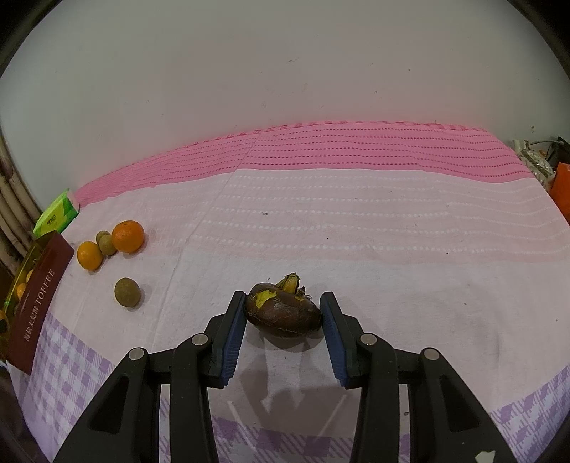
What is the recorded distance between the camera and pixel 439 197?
0.583 feet

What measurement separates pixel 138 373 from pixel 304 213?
171mm

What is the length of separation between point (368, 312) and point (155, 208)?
0.273 meters

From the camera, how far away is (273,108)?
0.335m

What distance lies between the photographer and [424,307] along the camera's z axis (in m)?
0.115

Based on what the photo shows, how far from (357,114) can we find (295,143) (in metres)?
0.135

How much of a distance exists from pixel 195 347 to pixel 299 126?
0.360m

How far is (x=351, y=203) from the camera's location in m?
0.192

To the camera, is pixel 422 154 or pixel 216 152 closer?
pixel 422 154

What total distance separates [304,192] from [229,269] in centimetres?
10.7

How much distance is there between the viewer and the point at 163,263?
0.182 metres

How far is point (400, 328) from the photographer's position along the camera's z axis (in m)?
0.111

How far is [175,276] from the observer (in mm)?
168

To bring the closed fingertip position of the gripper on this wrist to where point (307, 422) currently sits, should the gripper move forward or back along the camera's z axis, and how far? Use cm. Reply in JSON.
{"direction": "back", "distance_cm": 4.3}

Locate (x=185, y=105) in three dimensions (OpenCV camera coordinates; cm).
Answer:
(-19.1, -26.4, 33.5)

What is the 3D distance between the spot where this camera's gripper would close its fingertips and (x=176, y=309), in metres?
0.084

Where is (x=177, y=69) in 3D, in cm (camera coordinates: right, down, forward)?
(-19.5, -31.8, 27.6)

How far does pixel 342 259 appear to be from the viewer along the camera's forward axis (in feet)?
0.504

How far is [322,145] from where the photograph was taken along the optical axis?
280 millimetres

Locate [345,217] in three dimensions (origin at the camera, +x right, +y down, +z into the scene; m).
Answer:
(0.052, -0.021, 0.182)

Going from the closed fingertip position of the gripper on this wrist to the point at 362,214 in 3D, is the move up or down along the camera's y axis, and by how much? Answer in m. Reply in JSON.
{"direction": "up", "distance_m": 0.060}

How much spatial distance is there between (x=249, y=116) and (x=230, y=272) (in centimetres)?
31.5

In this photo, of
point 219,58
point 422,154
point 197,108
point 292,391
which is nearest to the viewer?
point 292,391

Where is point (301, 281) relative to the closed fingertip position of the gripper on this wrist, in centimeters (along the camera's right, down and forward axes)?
(1.1, -0.9, 1.8)

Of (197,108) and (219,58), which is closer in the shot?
(219,58)

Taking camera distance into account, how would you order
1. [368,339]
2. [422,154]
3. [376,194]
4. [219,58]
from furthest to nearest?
[219,58], [422,154], [376,194], [368,339]

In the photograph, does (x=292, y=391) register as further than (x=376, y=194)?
No
